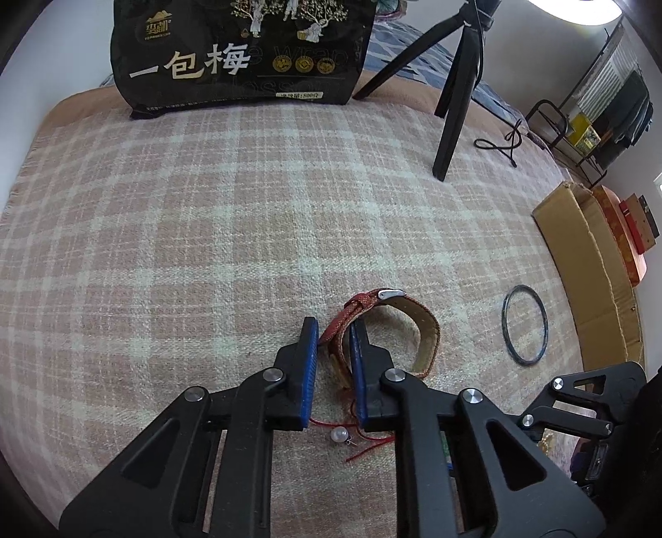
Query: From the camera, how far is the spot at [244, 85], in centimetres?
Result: 17.7cm
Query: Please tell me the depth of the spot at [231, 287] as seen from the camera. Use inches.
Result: 5.0in
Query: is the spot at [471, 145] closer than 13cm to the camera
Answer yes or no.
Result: No
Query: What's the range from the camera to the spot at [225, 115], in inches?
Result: 7.2in
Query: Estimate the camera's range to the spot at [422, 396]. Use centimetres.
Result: 6.4cm
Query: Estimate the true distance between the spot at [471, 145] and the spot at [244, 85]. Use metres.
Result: 0.265m
